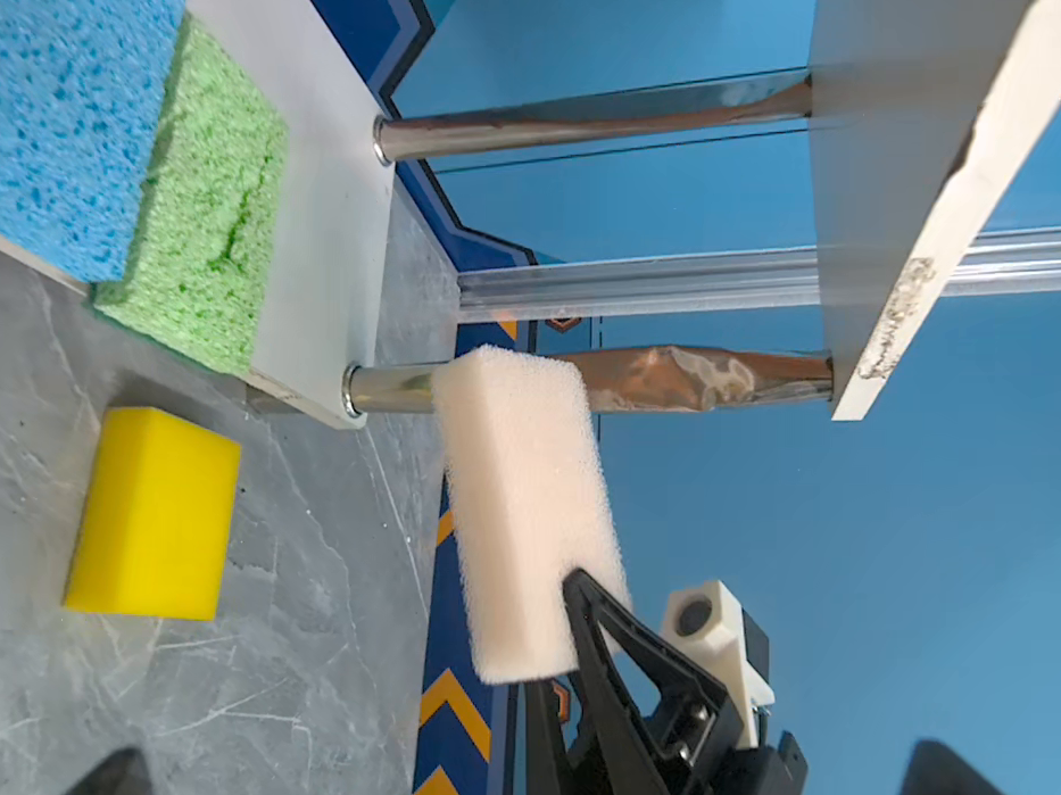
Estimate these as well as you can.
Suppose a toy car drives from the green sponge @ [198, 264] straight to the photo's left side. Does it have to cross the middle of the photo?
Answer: no
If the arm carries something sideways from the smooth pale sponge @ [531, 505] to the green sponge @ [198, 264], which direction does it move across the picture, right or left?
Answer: left
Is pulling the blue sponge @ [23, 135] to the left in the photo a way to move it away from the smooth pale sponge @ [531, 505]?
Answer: yes
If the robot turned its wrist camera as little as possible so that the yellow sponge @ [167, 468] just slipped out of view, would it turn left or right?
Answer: right
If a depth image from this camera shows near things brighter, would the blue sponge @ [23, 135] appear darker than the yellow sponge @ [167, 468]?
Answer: no
